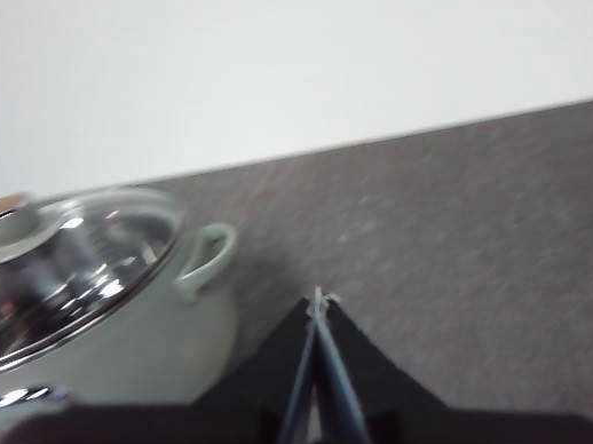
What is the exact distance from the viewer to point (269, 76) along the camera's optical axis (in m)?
0.771

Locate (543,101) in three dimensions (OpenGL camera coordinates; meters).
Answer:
(0.345, 0.169, -0.705)

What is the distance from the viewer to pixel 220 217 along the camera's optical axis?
27.66 inches

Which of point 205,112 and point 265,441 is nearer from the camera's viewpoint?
point 265,441

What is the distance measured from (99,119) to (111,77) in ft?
0.276

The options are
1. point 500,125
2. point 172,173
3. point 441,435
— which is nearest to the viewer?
point 441,435

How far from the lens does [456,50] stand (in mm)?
698

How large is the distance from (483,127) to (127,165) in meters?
0.589

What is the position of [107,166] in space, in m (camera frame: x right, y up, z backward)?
(-0.330, 0.097, -0.919)

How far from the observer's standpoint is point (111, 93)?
836mm

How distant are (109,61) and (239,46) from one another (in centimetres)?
21.0

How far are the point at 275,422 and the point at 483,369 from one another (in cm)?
33.9

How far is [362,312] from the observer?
45.9cm

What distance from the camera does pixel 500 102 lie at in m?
0.721

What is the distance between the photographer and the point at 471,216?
0.535m

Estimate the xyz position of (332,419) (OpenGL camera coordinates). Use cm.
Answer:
(0.7, -3.9, -10.2)

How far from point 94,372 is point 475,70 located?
2.009ft

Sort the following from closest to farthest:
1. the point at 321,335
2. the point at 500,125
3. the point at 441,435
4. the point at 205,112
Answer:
the point at 441,435 < the point at 321,335 < the point at 500,125 < the point at 205,112

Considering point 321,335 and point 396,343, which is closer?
point 321,335

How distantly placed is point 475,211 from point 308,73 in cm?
34.6

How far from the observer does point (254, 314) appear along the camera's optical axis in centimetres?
50.5

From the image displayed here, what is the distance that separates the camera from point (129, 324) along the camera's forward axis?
34.3 cm

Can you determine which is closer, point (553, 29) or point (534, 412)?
point (534, 412)
